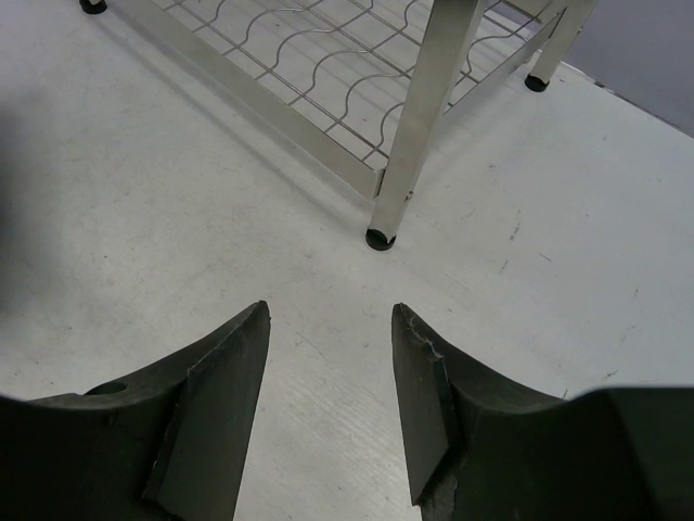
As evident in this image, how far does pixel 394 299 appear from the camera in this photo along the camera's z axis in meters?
0.32

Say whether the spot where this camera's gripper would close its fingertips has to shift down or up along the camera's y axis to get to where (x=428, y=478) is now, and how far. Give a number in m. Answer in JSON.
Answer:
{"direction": "down", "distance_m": 0.026}

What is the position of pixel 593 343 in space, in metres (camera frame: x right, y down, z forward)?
(0.185, 0.057, 0.316)

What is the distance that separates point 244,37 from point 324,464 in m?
0.40

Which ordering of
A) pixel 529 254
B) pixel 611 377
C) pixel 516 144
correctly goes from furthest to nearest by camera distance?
pixel 516 144 → pixel 529 254 → pixel 611 377

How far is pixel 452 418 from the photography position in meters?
0.07

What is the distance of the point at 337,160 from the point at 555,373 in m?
0.22

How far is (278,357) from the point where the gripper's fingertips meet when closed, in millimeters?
150

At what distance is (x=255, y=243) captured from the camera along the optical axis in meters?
0.32

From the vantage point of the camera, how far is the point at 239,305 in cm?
30.1

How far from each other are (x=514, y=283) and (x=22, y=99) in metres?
0.44

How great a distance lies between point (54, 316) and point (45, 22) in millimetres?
314

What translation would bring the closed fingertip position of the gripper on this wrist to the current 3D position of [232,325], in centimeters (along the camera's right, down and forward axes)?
(-2.6, 0.0, -2.9)

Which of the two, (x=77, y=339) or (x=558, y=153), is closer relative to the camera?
(x=77, y=339)

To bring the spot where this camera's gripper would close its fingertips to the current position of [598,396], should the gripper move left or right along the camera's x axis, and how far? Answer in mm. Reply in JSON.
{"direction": "right", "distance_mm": 27}

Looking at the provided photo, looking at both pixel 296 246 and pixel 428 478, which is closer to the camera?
pixel 428 478

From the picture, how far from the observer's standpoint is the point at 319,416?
0.27 m

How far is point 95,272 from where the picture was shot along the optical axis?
0.987ft

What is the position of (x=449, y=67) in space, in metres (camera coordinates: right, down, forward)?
(0.047, -0.092, 0.195)

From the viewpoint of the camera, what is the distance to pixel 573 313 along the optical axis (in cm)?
32.5

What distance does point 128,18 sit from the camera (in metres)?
0.42

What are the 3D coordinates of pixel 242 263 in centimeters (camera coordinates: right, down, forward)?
(-7.8, -0.3, 31.6)

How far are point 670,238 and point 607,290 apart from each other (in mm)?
92

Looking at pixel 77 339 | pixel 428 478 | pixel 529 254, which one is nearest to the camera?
pixel 428 478

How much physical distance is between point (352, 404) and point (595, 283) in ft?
0.72

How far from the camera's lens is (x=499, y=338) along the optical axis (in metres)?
0.31

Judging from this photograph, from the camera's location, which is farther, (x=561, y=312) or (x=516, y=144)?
(x=516, y=144)
